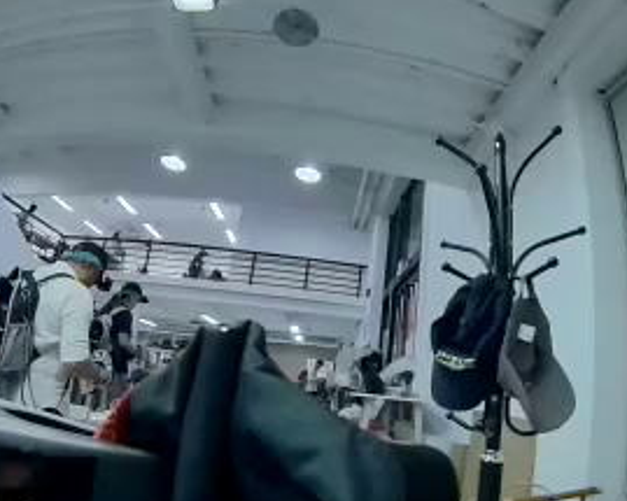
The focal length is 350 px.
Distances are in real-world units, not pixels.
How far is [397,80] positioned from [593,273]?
164.7 cm

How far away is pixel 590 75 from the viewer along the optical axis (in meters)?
1.358

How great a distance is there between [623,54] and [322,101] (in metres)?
1.783

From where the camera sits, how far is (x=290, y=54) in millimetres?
2118

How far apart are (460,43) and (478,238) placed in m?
1.218

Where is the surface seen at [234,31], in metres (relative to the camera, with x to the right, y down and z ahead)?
(-0.480, -1.253, 1.987)

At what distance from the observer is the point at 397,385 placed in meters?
2.317

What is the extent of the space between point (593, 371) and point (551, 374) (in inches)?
27.14

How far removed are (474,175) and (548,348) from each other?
86.42 inches

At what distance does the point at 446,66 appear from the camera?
1955 millimetres

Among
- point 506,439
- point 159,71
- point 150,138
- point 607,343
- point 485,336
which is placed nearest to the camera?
point 485,336

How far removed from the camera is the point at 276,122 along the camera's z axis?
2.573m

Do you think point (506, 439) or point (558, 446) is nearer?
point (558, 446)

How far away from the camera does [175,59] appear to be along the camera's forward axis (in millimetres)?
2008

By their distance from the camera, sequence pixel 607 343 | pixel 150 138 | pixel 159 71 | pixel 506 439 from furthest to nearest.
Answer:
pixel 150 138 > pixel 159 71 > pixel 506 439 > pixel 607 343

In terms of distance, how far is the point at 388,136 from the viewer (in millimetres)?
2559

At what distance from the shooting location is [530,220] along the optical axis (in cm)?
160.4

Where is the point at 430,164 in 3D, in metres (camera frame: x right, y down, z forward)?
(0.822, -0.655, 2.514)

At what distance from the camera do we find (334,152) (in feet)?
8.265

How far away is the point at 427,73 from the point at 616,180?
1.270m

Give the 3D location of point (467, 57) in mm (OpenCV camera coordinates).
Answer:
(810, -1148, 1852)

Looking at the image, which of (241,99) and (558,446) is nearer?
(558,446)

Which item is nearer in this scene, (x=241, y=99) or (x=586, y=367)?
(x=586, y=367)
